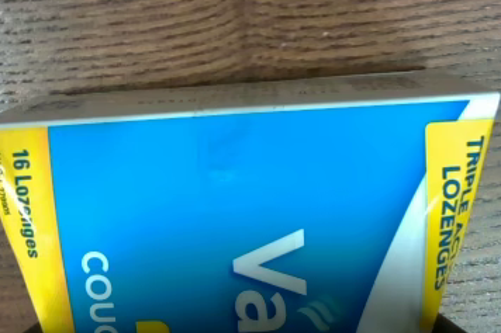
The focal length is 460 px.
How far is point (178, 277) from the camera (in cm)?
7.4
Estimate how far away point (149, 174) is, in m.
0.069
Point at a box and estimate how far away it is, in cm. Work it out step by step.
Location: (235, 215)
Endpoints: (21, 270), (460, 240)
Apparent size = sqrt((460 - 21)^2 + (270 - 240)^2) = 440 px
Real size ≈ 7.2 cm
Distance from the camera = focal length * real size / apparent size = 460 * 7.2 / 440 = 7.5 cm
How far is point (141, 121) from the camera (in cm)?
6.7
